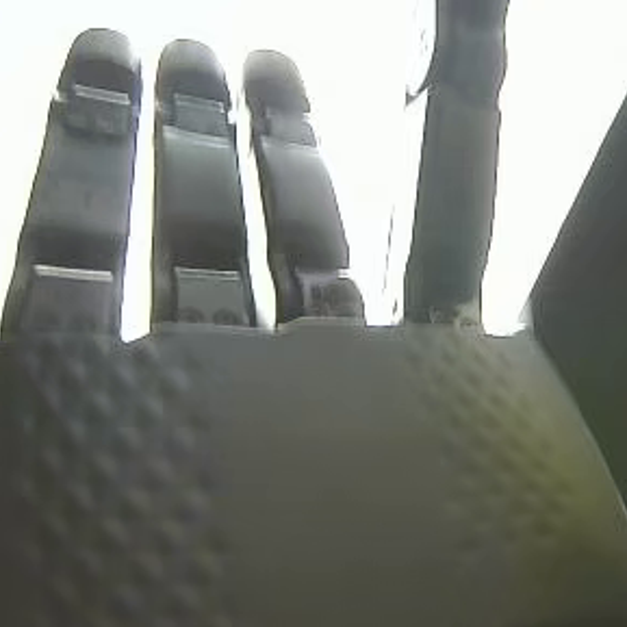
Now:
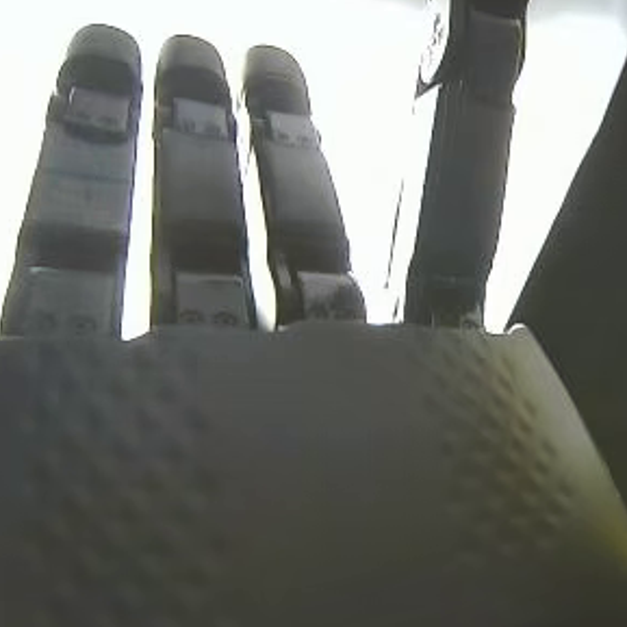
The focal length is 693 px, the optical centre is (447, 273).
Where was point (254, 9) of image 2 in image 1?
out of view
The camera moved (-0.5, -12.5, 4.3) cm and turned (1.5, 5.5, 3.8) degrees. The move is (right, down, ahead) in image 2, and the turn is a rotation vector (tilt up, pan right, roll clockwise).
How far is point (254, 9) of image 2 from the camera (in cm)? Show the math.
Same point in image 1: out of view, so can't triangulate
Estimated depth ≈ 40.0 cm
